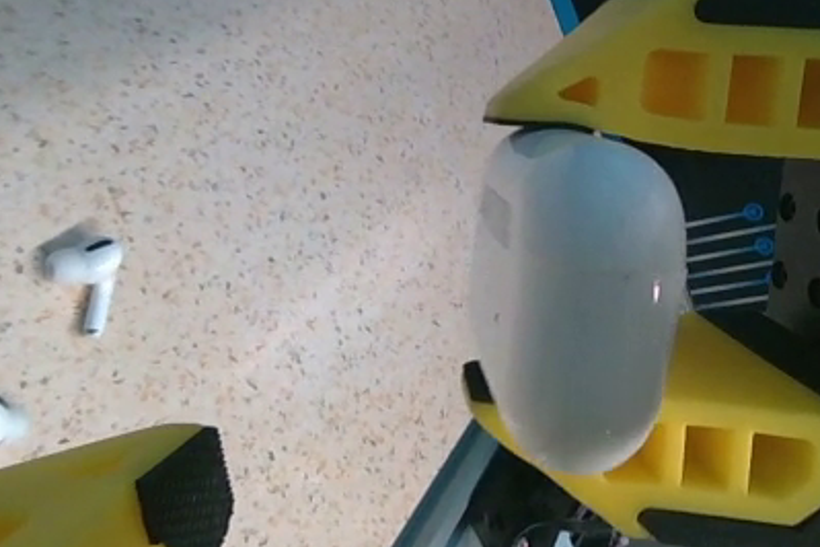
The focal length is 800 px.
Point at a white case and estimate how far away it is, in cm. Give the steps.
Position in the image: (572, 299)
Edges: (560, 468), (594, 137)
Size in pixels = sqrt((594 - 560)**2 + (468 - 137)**2) = 333 px
True size ~ 4.2 cm
Depth = focal length * true size / size in pixels = 800 * 4.2 / 333 = 10.1 cm
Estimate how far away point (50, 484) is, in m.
0.075
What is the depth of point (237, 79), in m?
0.347
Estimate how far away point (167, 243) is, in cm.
29.9
